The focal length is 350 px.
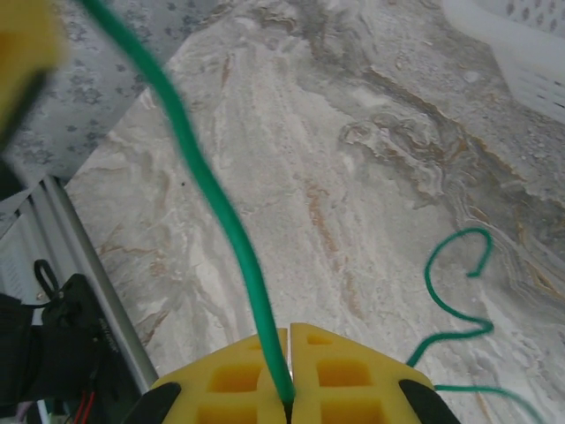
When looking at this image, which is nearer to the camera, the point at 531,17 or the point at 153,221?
the point at 531,17

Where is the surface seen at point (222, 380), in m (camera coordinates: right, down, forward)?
(-0.013, 0.035, 0.071)

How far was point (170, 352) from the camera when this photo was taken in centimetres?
30.8

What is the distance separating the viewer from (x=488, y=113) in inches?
9.92

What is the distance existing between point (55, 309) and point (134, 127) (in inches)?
9.39

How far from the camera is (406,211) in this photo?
255mm

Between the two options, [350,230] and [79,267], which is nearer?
[350,230]

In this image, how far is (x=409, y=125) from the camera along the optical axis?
27.7 centimetres

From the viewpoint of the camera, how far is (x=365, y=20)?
336 millimetres

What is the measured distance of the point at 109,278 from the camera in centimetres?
37.7

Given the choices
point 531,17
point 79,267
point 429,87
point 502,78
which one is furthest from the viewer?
point 79,267

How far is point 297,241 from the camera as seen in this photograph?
28.8 cm

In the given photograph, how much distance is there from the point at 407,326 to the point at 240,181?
0.647ft

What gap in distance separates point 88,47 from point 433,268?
0.50 metres

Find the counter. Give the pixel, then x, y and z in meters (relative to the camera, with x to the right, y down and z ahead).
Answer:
(353, 177), at (0.058, -0.029, 0.285)

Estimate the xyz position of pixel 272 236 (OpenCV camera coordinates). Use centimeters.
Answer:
(-1.0, 2.1, 30.1)

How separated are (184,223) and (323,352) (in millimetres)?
300

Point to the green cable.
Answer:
(212, 199)

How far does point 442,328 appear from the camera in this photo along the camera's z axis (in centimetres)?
22.0
